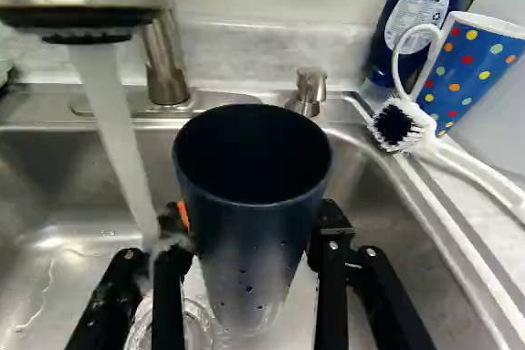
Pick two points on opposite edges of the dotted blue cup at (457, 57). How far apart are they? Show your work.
Physical span ≈ 8.3 cm
Opposite edges: (437, 37), (489, 88)
Span in pixels = √((489 - 437)² + (88 - 37)²) = 73 px
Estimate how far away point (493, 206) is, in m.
0.229
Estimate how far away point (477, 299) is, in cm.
16.6
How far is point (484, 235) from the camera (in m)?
0.204
